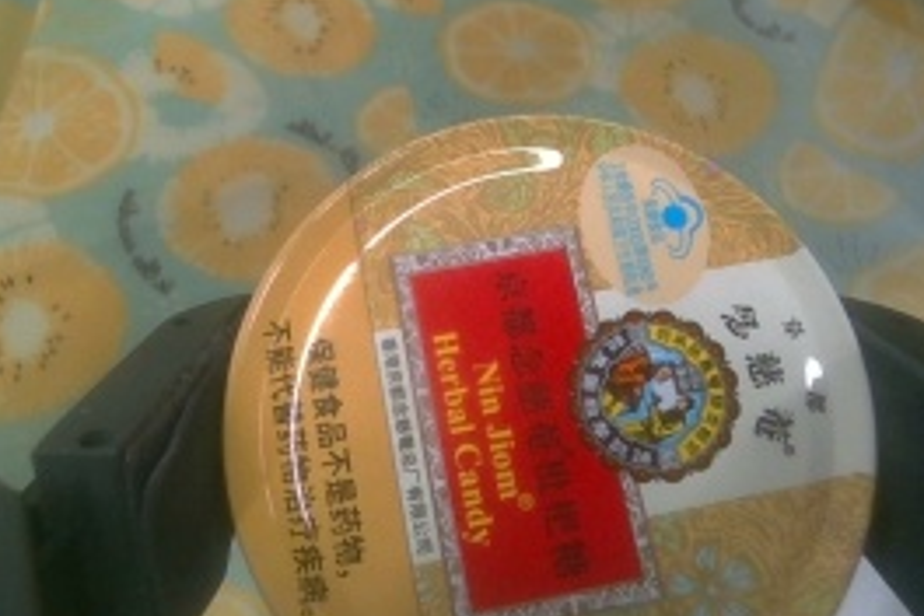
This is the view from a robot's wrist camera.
If the camera turned toward the round logo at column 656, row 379 and badly overshot, from which edge of the view would the round logo leave, right or left?
left

Which direction, left or right, would you tug the round logo to get it farther from the middle of the image?
right

